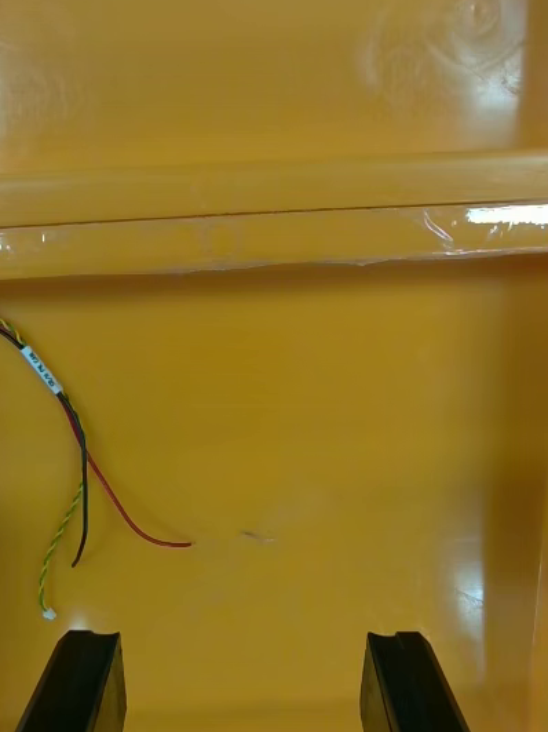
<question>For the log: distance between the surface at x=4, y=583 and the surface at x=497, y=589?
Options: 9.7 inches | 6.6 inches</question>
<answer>9.7 inches</answer>
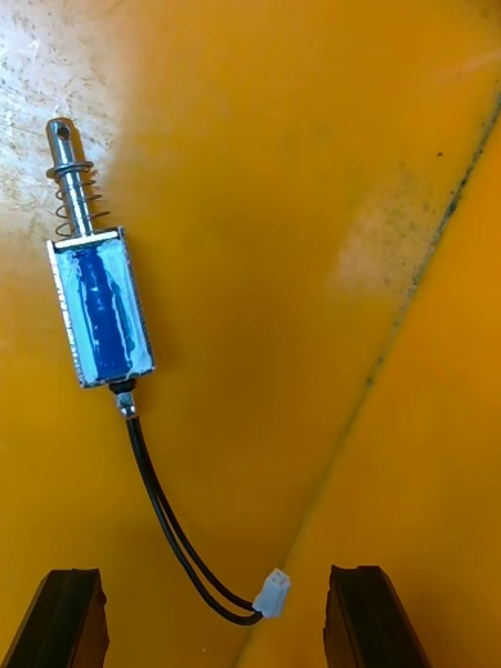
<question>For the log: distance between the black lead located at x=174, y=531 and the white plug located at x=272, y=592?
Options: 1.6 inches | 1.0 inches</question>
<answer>1.6 inches</answer>
